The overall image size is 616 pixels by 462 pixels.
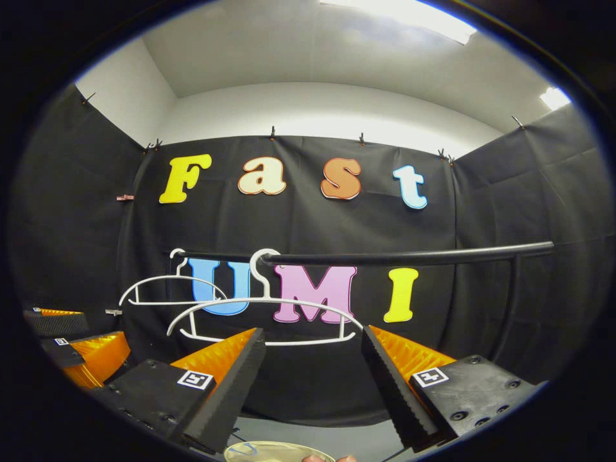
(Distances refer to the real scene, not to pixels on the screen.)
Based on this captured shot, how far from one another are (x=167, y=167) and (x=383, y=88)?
2.103 meters

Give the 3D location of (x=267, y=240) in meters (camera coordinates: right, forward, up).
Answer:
(-0.178, 0.900, -0.050)

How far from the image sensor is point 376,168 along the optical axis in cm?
101.3

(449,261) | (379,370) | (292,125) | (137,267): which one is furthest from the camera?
(292,125)

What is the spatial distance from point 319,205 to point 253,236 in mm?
341

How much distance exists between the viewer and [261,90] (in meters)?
1.255

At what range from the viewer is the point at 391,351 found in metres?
0.083

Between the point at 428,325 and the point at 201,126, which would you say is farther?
the point at 201,126

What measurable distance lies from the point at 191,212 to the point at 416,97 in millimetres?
2472

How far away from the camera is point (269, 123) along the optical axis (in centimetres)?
114.3

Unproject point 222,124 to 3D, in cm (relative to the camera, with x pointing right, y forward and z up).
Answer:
(-55.9, 109.2, 78.8)

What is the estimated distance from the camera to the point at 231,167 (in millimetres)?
982

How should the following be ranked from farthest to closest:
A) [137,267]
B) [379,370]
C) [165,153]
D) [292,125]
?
[292,125] → [165,153] → [137,267] → [379,370]

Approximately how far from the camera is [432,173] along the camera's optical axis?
1043 mm

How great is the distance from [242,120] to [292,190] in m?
0.727

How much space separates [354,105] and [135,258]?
1914 mm

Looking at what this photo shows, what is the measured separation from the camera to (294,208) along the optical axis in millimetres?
938

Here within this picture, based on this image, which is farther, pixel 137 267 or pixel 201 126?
pixel 201 126

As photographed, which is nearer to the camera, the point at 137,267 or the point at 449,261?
the point at 449,261

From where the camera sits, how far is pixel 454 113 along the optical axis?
5.156 ft

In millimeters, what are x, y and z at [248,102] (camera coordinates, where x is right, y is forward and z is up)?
(-432, 1176, 1055)

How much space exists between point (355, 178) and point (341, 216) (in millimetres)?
244

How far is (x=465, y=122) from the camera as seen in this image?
154.4cm
